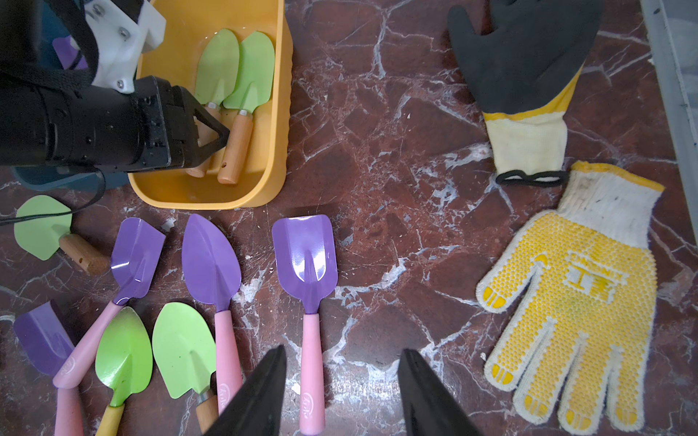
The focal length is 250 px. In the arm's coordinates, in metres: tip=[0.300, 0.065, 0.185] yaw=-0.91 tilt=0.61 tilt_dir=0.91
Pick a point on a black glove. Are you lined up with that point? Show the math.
Black glove: at (524, 56)
Going straight down, the gripper lands at: (370, 290)
Error right in the picture ≈ 0.158 m
Error up in the picture ≈ 0.223 m
Picture right, in the arm's axes = (cos(yaw), sin(yaw)) = (cos(-0.91), sin(-0.91)) = (0.614, -0.790)
Picture up, in the arm's axes = (-sin(yaw), cos(yaw)) = (0.790, 0.614)
Move = error right * picture right + error up * picture up = 0.158 * (0.614, -0.790) + 0.223 * (0.790, 0.614) = (0.273, 0.012) m
Target = tip + move = (0.300, 0.065) + (0.273, 0.012) = (0.573, 0.077) m
Distance to move = sqrt(0.273^2 + 0.012^2) = 0.273 m
Lined up (within 0.02 m)? 0.273 >= 0.02, so no
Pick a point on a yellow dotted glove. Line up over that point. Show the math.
Yellow dotted glove: at (574, 320)
Going straight down, the gripper lands at: (370, 290)
Error right in the picture ≈ 0.193 m
Error up in the picture ≈ -0.020 m
Picture right, in the arm's axes = (cos(yaw), sin(yaw)) = (cos(-0.91), sin(-0.91)) = (0.614, -0.790)
Picture up, in the arm's axes = (-sin(yaw), cos(yaw)) = (0.790, 0.614)
Move = error right * picture right + error up * picture up = 0.193 * (0.614, -0.790) + (-0.020) * (0.790, 0.614) = (0.103, -0.165) m
Target = tip + move = (0.300, 0.065) + (0.103, -0.165) = (0.403, -0.100) m
Distance to move = sqrt(0.103^2 + (-0.165)^2) = 0.195 m
Lined up already (within 0.02 m)? 0.195 >= 0.02, so no
